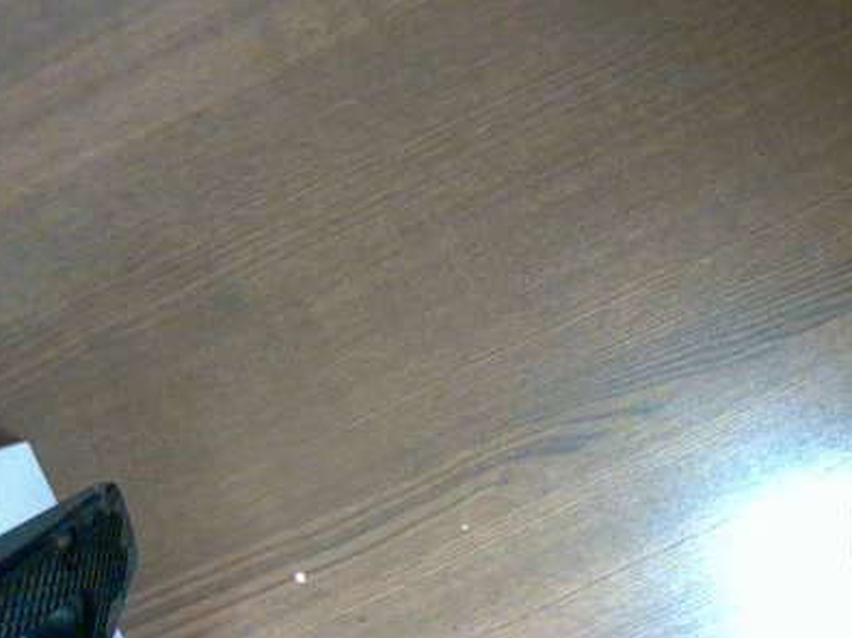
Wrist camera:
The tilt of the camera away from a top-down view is 3 deg.
